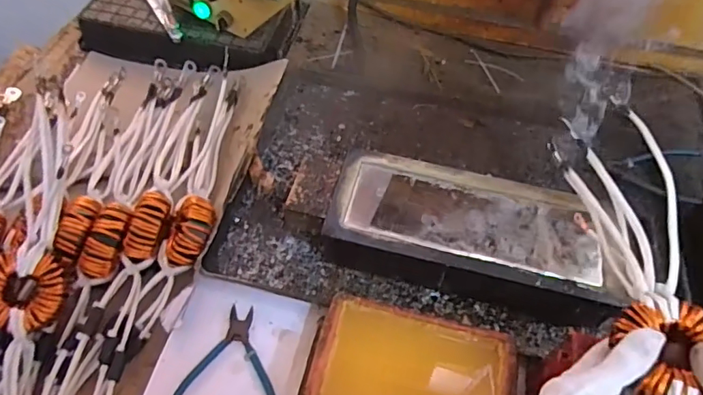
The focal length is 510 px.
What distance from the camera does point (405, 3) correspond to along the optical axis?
972 millimetres

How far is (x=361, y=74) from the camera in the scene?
876 mm

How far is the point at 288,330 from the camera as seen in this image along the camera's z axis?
0.619 meters

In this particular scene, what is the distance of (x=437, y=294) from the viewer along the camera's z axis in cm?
64.5

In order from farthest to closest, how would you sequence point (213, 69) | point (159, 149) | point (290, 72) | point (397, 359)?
point (290, 72) → point (213, 69) → point (159, 149) → point (397, 359)

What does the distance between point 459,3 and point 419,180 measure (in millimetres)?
469

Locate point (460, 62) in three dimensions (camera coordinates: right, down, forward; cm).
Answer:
(19.6, -24.5, 91.0)

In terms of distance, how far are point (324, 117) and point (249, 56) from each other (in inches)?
6.94

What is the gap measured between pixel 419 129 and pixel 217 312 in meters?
0.406

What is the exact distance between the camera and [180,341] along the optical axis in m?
0.601

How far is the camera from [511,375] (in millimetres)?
543

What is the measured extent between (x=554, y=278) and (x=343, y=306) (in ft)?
0.771

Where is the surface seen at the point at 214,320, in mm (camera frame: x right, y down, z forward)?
(-163, 145, 616)

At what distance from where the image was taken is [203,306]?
24.36 inches

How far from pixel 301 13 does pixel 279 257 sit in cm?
52.5

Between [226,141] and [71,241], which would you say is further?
[226,141]

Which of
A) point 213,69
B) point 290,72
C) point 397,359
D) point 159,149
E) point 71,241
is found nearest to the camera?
point 397,359

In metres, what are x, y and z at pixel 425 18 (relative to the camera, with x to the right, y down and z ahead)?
(0.142, -0.343, 0.962)

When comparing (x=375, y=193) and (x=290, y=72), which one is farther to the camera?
(x=290, y=72)

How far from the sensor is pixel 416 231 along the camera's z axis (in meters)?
0.604

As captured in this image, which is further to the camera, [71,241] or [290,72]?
[290,72]

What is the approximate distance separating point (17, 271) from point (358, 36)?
0.653 meters

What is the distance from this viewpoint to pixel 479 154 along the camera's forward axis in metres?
0.777
